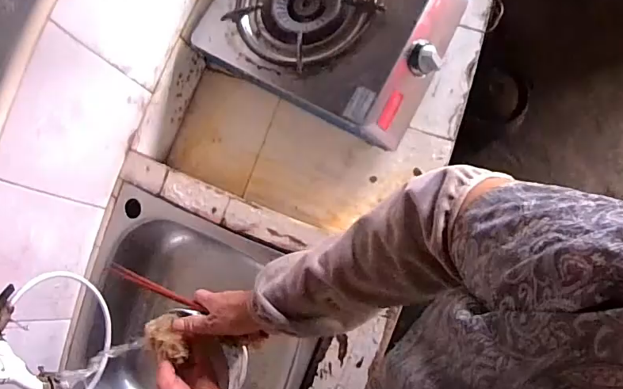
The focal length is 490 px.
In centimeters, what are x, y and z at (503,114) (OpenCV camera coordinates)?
(53.3, -20.9, 127.9)

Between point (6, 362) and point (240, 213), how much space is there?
0.387 m

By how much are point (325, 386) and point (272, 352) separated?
0.500 ft

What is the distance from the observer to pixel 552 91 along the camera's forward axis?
50.02 inches

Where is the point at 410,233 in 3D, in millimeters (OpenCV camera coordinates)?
(79, 33, 390)

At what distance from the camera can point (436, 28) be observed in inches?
27.67

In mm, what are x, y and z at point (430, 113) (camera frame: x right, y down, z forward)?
(190, -127, 758)

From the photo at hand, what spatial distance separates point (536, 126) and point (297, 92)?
2.925 ft

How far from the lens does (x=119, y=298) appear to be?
33.01 inches

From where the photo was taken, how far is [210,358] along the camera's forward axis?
55.4 centimetres

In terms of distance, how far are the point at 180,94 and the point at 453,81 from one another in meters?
0.463

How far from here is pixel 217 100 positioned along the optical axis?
847 mm

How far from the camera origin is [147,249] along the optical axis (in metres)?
0.798

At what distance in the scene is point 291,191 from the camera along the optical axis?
2.601 ft

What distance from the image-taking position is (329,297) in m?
0.452

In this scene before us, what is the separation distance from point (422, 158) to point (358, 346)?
1.031 ft

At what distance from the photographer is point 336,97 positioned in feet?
2.244
